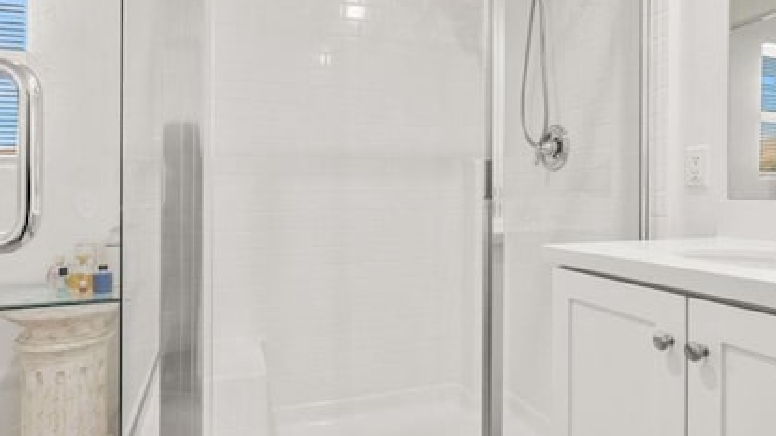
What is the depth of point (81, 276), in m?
0.85
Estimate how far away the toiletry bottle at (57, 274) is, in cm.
79.1
